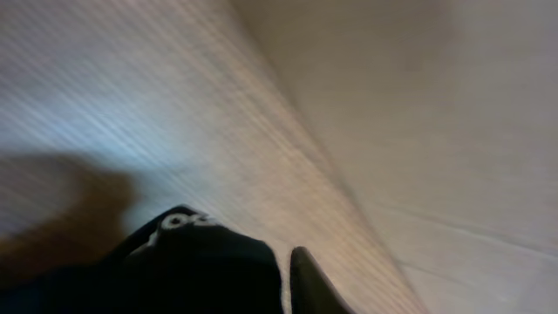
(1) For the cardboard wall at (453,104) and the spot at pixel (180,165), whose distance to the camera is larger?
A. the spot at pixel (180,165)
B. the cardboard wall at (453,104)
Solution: A.
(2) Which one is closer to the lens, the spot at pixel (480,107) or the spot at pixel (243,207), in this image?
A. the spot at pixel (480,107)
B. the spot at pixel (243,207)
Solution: A.
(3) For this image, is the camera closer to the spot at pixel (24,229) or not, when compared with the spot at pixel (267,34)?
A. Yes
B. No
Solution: A.
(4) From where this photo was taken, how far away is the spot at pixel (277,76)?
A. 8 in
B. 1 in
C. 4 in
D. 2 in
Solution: A.
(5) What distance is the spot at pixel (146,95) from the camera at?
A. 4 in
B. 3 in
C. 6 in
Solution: C.
